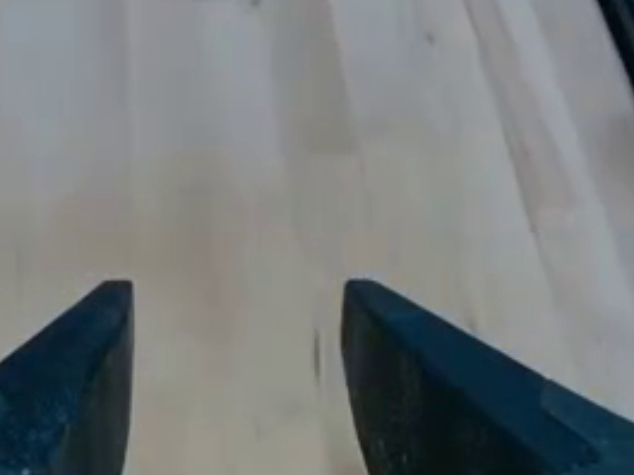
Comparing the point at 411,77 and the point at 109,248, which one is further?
the point at 411,77

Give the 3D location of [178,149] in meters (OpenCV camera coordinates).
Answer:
(-0.088, -0.055, 0.483)

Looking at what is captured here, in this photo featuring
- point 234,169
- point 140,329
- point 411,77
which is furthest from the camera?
point 411,77

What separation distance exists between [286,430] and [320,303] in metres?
0.07

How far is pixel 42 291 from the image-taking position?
0.43 m

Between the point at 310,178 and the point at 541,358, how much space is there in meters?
0.16

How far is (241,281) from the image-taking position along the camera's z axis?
0.46 metres

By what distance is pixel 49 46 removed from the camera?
19.64 inches

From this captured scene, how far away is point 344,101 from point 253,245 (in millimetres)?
120

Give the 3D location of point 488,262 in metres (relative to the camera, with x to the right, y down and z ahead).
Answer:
(0.097, 0.014, 0.485)

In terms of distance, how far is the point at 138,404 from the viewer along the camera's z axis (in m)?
0.42

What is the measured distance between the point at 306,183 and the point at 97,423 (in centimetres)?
41.4

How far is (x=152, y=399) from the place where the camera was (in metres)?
0.42

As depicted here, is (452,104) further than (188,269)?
Yes

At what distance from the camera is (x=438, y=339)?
9.0 cm

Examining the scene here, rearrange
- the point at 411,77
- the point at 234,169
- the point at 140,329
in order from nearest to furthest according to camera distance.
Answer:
the point at 140,329
the point at 234,169
the point at 411,77

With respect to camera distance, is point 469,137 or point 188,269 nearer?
point 188,269

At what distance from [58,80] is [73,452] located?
1.526ft

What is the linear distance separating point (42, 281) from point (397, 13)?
1.006ft

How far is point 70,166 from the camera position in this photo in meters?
0.47

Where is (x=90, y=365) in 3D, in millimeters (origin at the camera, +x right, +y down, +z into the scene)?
(-22, 13, 75)

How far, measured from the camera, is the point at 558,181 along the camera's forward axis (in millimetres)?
517

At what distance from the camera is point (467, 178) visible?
0.51 metres
